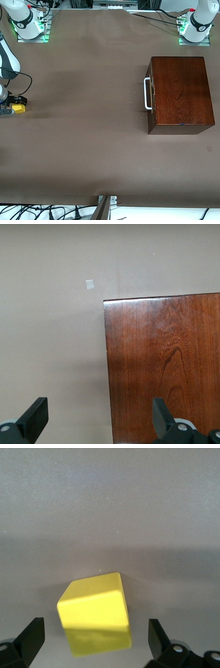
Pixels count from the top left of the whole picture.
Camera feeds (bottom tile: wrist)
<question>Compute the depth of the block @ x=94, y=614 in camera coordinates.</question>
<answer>13.0 cm</answer>
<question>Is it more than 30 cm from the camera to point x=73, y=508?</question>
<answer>no</answer>
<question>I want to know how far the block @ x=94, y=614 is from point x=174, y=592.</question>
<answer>8.7 cm</answer>
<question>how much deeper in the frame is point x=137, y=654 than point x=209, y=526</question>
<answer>2.7 cm</answer>
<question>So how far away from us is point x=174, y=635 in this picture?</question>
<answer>18.3 cm</answer>
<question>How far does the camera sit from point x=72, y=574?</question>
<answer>17.2 cm</answer>
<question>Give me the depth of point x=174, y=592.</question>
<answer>17.4 cm</answer>
